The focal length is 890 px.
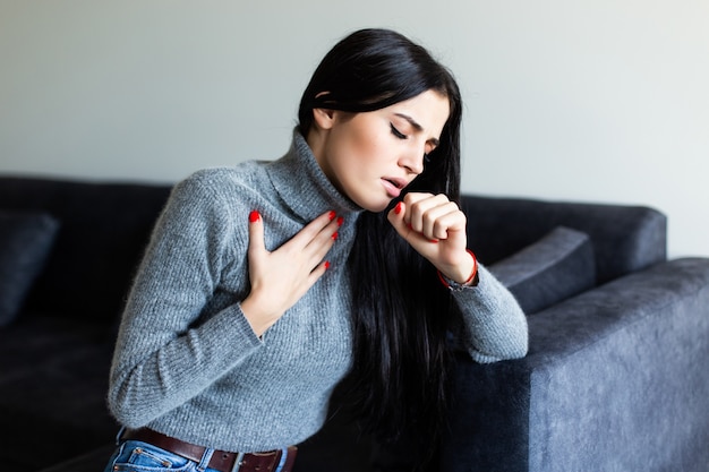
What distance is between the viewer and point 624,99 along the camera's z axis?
6.88 ft

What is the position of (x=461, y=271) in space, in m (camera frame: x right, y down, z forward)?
(0.16, 0.05, 1.33)

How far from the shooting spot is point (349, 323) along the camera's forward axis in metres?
1.45

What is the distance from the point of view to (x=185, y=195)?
127cm

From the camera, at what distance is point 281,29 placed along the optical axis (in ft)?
8.50

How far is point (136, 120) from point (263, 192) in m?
1.74

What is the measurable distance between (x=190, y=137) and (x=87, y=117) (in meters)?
0.48

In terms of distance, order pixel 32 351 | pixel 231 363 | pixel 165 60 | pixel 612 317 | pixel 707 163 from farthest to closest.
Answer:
1. pixel 165 60
2. pixel 32 351
3. pixel 707 163
4. pixel 612 317
5. pixel 231 363

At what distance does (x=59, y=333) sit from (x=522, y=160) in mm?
1400

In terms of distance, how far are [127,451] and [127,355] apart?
0.64 ft

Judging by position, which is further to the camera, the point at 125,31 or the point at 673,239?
the point at 125,31

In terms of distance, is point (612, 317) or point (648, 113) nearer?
point (612, 317)

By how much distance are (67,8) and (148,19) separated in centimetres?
39

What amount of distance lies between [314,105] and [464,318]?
40cm

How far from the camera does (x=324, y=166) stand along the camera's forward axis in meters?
1.38

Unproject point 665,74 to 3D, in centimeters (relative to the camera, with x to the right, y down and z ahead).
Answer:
(71, -37, 204)

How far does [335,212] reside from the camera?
1.40 metres

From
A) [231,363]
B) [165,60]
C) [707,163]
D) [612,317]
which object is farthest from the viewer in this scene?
[165,60]

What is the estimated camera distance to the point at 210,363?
4.00 ft

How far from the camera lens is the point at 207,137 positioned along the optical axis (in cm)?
282

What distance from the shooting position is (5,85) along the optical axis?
131 inches

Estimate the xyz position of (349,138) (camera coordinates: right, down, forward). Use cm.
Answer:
(-1, -14, 130)

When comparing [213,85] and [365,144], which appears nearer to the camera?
[365,144]
